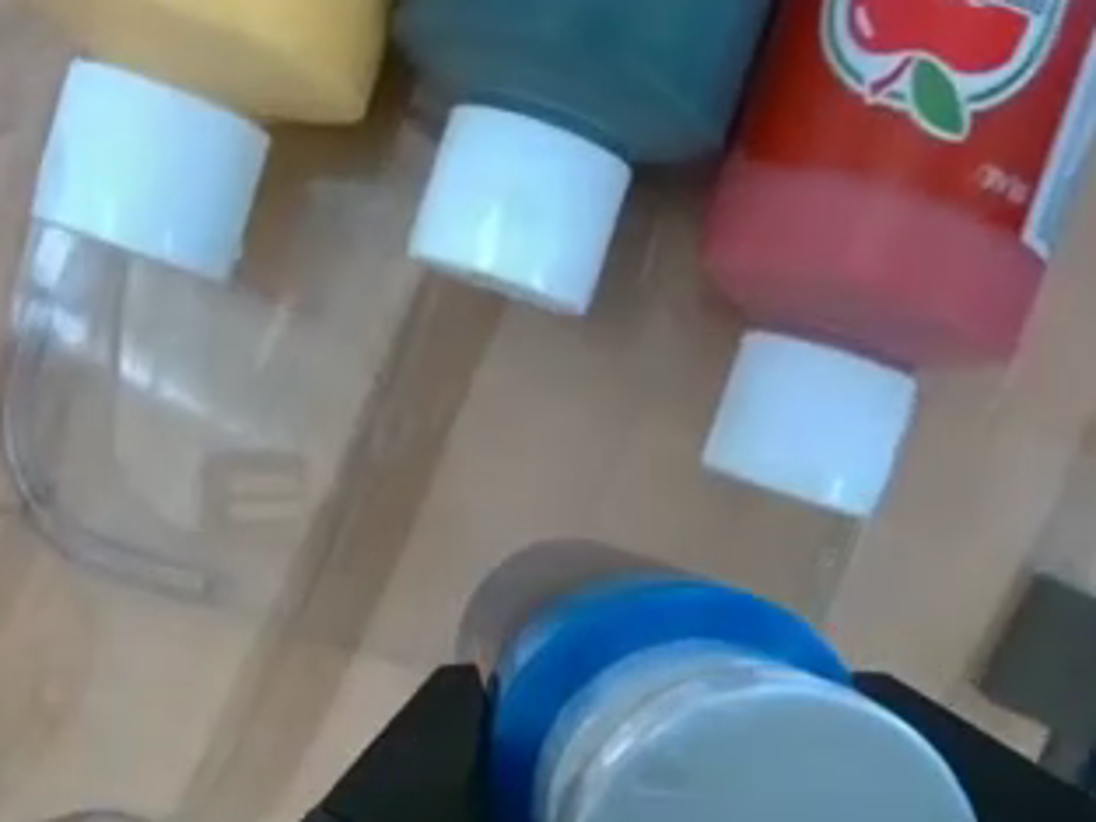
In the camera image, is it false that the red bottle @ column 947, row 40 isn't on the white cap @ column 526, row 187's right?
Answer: Yes
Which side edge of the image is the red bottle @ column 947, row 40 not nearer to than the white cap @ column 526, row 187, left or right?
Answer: Left
